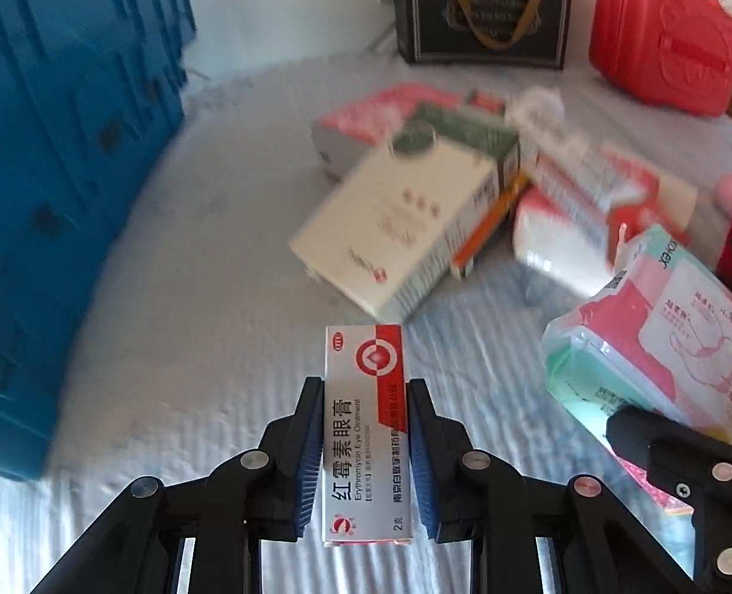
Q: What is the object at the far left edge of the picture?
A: It is a blue plastic container, such as a crate or bin.
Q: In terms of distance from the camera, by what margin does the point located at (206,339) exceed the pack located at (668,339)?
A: 0.136 meters
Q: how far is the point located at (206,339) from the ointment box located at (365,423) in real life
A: 0.156 meters
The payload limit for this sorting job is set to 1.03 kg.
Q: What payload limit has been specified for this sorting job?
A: 1.03 kg
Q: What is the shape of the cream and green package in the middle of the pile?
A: It is a rectangular box.
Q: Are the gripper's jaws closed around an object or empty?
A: The jaws are closed around a small box.
